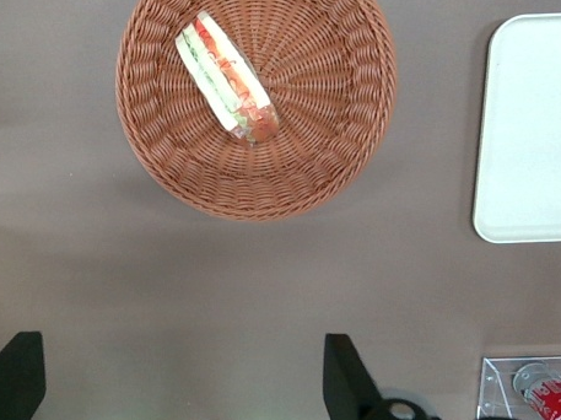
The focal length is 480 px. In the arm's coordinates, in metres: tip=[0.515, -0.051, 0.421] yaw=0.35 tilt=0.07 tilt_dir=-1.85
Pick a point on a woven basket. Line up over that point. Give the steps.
Woven basket: pixel (306, 21)
Where the gripper would land: (224, 155)
Error right in the picture ~ 0.090 m
Error up in the picture ~ 0.148 m
Picture right, in the arm's axes = (cos(yaw), sin(yaw)) = (cos(0.35), sin(0.35)) = (0.939, 0.343)
Picture up, in the arm's axes = (-sin(yaw), cos(yaw)) = (-0.343, 0.939)
Move = error right * picture right + error up * picture up = 0.090 * (0.939, 0.343) + 0.148 * (-0.343, 0.939) = (0.034, 0.170) m
New position = tip + move = (0.515, -0.051) + (0.034, 0.170) = (0.549, 0.119) m
Distance to move = sqrt(0.034**2 + 0.170**2) = 0.173 m
Lined up to begin with (within 0.02 m)? 0.173 >= 0.02, so no
